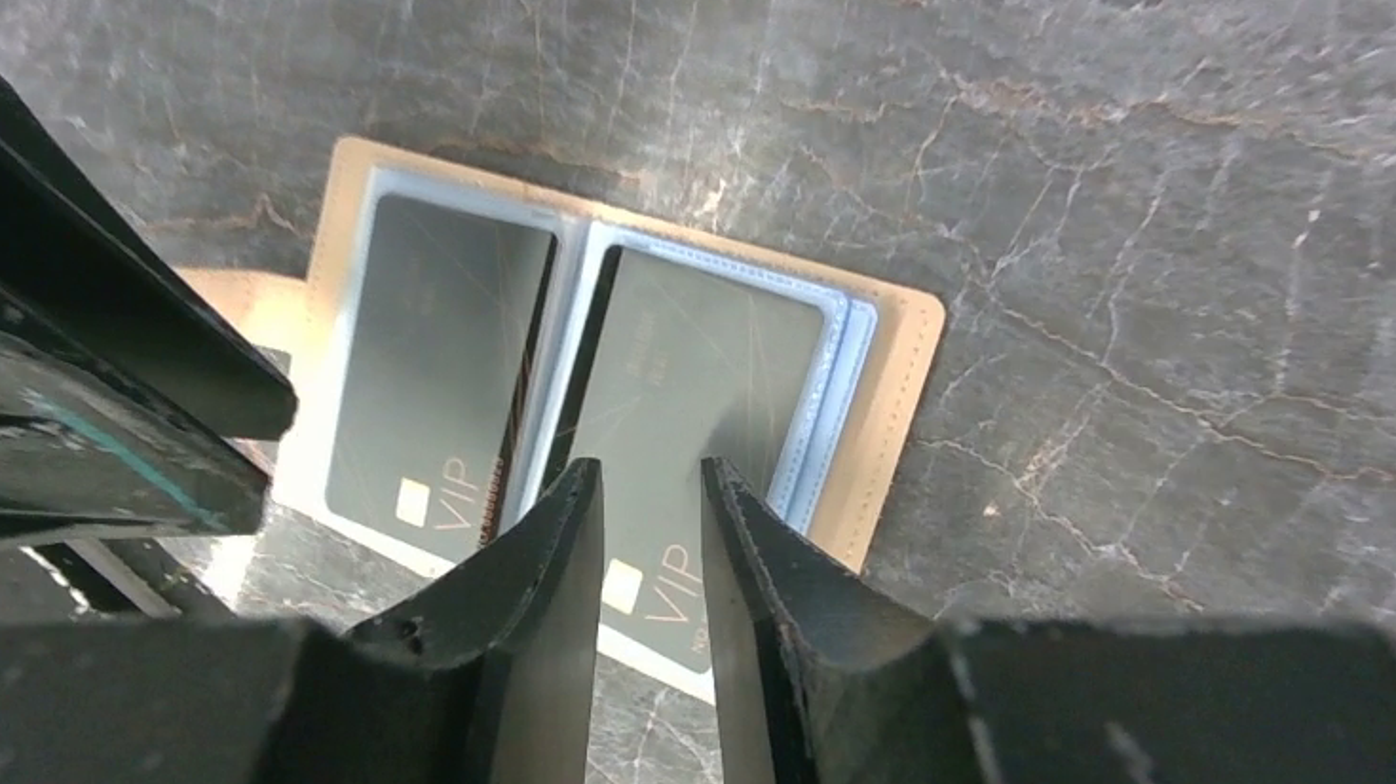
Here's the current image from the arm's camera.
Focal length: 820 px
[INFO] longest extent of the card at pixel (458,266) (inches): 3
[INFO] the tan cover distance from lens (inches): 9
